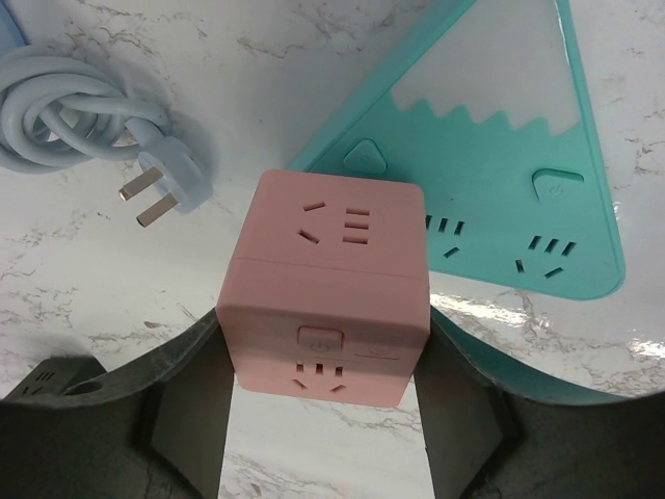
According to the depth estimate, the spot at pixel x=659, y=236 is 17.9 centimeters from the camera.
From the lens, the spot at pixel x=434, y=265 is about 16.9 centimeters away.
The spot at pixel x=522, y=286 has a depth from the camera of 17.0 centimeters.
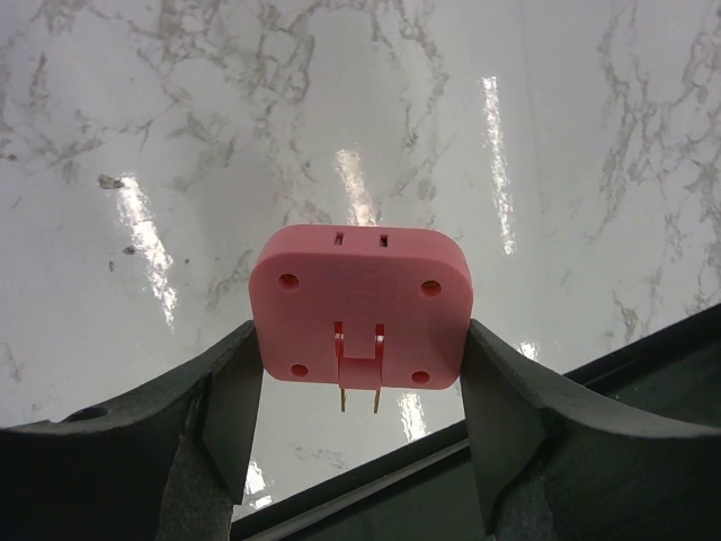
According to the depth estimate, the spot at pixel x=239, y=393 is 11.5 centimeters from the camera.
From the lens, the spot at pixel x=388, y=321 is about 12.8 centimeters away.
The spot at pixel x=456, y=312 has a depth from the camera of 12.5 centimeters.
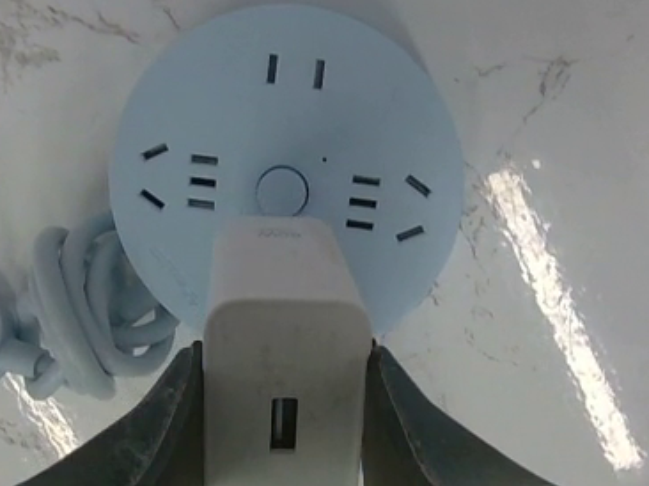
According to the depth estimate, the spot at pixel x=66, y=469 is 8.4 centimeters from the camera.
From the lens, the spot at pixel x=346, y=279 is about 14.4 centimeters away.
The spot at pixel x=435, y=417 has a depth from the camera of 10.2 centimeters.
